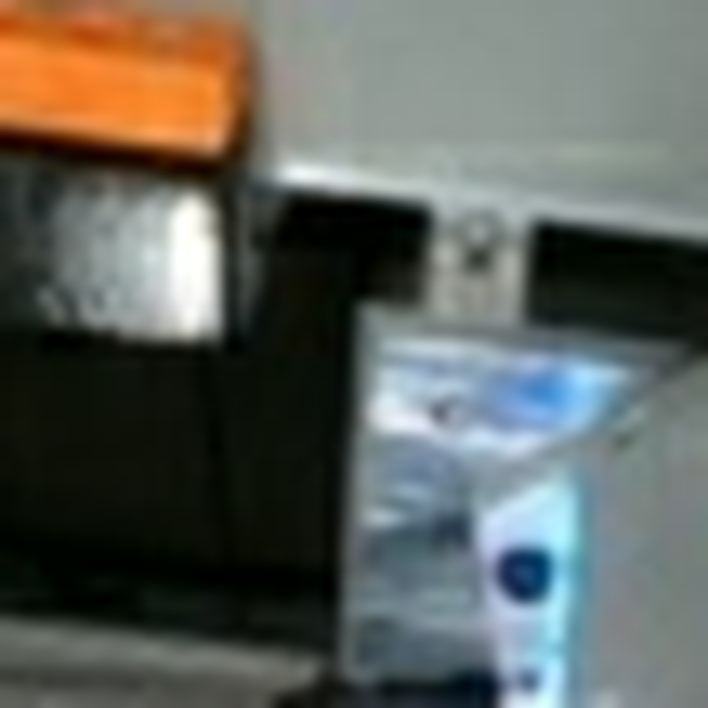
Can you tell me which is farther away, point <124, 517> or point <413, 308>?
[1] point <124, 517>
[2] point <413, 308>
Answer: [1]
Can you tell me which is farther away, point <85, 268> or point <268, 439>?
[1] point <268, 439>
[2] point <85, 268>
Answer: [1]
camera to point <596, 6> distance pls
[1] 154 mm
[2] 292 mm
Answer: [2]
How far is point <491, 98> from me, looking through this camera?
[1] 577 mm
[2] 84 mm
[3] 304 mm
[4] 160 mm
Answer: [3]
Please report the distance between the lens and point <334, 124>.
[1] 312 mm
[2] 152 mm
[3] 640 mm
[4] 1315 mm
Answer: [1]
